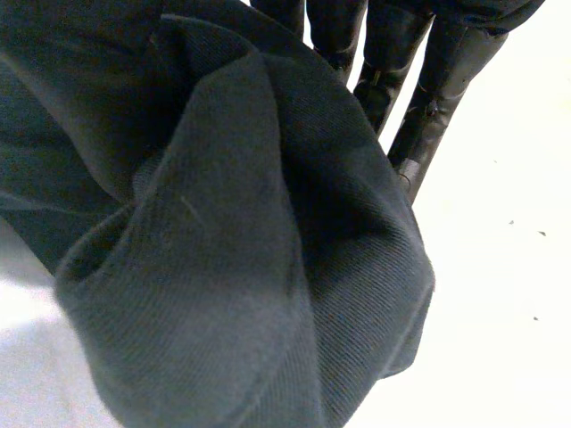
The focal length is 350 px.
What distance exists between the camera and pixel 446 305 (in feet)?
1.74

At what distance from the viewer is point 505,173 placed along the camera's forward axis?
20.18 inches

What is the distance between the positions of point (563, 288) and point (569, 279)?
14 mm

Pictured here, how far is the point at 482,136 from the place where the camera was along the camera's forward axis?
21.02 inches

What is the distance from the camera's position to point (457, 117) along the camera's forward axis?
555mm

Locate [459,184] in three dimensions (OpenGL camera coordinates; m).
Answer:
(0.276, 0.042, -0.544)

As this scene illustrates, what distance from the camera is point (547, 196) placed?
1.584ft

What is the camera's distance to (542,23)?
1.664 ft

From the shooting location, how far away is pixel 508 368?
19.07 inches

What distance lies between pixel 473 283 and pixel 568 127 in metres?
0.25

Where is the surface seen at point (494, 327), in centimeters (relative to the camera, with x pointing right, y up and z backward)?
(30.4, -16.7, -49.9)

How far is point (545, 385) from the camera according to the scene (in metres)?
0.46

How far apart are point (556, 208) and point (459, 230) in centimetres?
12.5

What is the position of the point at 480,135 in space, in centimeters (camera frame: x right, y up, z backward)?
(30.4, 11.7, -53.6)

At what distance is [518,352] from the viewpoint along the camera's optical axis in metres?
0.48

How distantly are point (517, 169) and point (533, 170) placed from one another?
19 mm

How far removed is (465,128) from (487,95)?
57 mm

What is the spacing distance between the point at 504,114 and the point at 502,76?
6.0 cm
